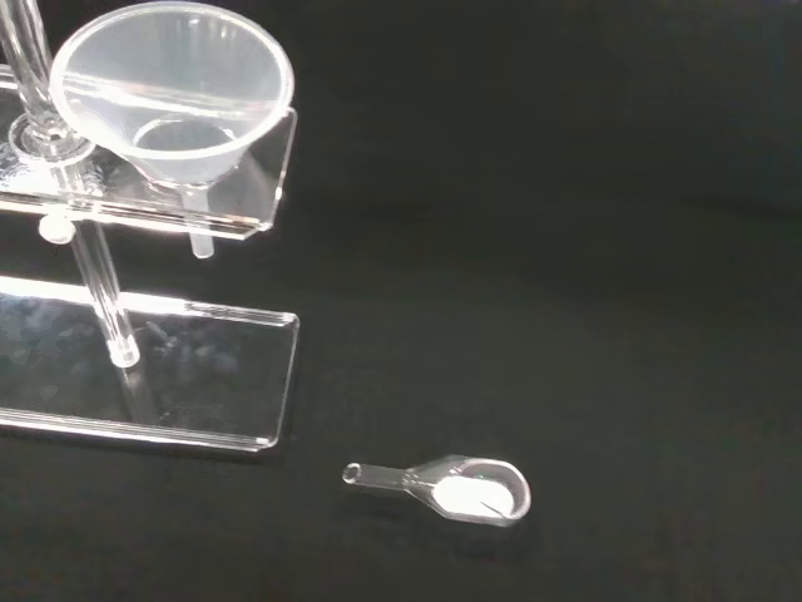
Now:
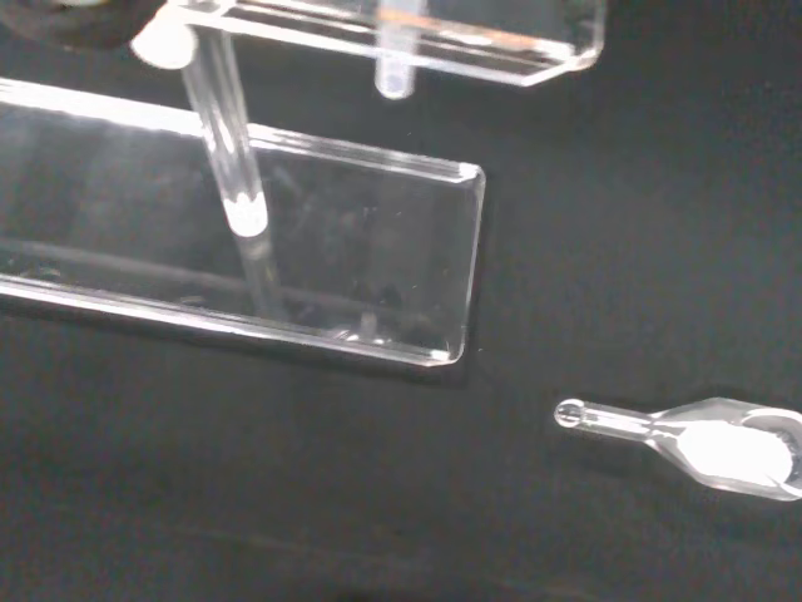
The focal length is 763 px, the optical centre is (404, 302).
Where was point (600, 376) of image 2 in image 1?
[379, 450]
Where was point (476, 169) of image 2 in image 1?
[293, 316]
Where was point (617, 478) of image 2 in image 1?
[389, 519]
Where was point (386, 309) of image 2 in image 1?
[225, 412]
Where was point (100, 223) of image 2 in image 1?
[17, 365]
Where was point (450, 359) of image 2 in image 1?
[269, 443]
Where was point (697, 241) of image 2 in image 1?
[449, 357]
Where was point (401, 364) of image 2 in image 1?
[234, 451]
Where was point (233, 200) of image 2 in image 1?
[111, 338]
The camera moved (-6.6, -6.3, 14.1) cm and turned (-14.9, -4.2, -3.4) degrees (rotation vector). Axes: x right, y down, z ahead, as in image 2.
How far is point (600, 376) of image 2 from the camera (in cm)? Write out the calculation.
In image 1: (379, 450)
Lens distortion: small
Corrected for the turn = (379, 450) rotated by (14.9, 4.2, 3.4) degrees = (432, 250)
Shift in x = 432 - 600 = -168 px
Pixels from centre = 432 - 404 = 28 px
Depth = (focal length · move right - pixels from centre · move ahead) / shift = (763 · (-6.6) - 28 · 14.1) / (-168) = (-5035.8 - 394.8) / (-168) = -5430.6 / (-168) = 32.3 cm
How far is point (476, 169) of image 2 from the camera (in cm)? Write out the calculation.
In image 1: (293, 316)
Lens distortion: small
Corrected for the turn = (293, 316) rotated by (14.9, 4.2, 3.4) degrees = (353, 109)
Shift in x = 353 - 476 = -123 px
Pixels from centre = 353 - 404 = -51 px
Depth = (focal length · move right - pixels from centre · move ahead) / shift = (763 · (-6.6) - (-51) · 14.1) / (-123) = (-5035.8 - (-719.1)) / (-123) = -4316.7 / (-123) = 35.1 cm
